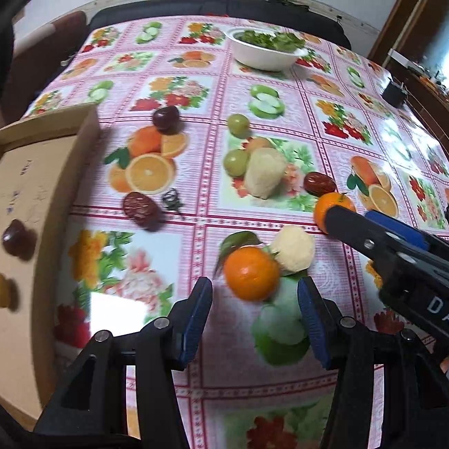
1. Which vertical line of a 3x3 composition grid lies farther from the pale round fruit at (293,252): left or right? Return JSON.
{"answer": "left"}
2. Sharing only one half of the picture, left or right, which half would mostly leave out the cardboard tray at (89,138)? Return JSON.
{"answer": "right"}
